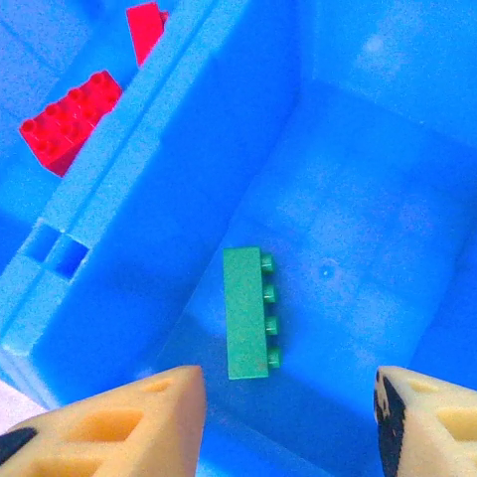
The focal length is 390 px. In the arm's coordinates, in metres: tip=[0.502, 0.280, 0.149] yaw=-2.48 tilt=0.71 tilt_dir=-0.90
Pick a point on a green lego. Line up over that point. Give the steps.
Green lego: pixel (250, 357)
Spot straight below the gripper: (290, 361)
Gap right in the picture ≈ -0.019 m
Gap up in the picture ≈ 0.003 m
Picture right, in the arm's axes = (cos(yaw), sin(yaw)) = (cos(-2.48), sin(-2.48)) = (-0.789, -0.614)
Picture up, in the arm's axes = (-sin(yaw), cos(yaw)) = (0.614, -0.789)
Move = gap right × picture right + gap up × picture up = -0.019 × (-0.789, -0.614) + 0.003 × (0.614, -0.789) = (0.017, 0.009) m
New position = tip + move = (0.502, 0.280) + (0.017, 0.009) = (0.519, 0.289) m
Length of the move = √(0.017² + 0.009²) = 0.019 m
Lined up already (within 0.02 m)? 0.019 < 0.02, so yes
